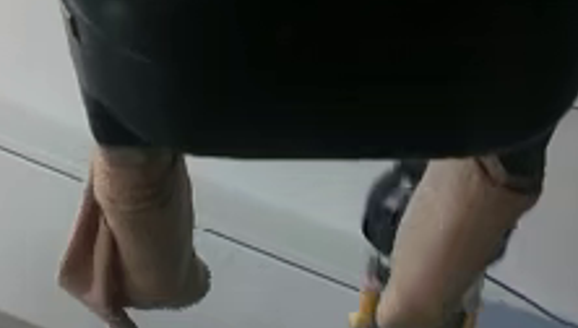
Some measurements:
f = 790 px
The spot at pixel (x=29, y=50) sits 54 in from the camera.
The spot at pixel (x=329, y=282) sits 46 in from the camera.
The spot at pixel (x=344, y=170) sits 53 in from the camera.
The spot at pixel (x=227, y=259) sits 46 in from the camera.
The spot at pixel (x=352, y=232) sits 54 in from the camera.
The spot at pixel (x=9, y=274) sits 47 in from the camera.
